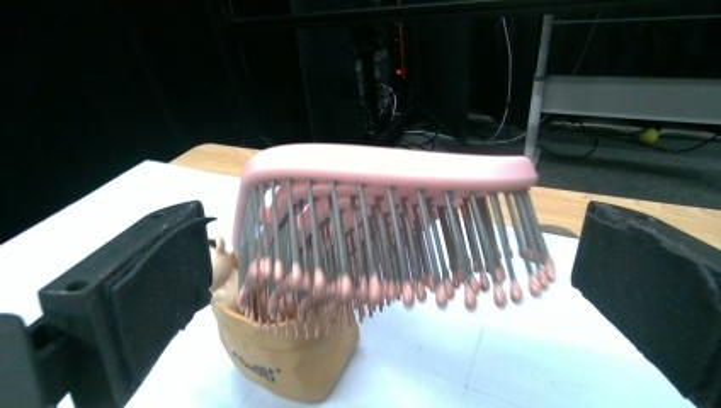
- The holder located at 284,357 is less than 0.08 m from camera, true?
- nope
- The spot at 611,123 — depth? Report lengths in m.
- 1.78 m
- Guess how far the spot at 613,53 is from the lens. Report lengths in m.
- 1.32 m
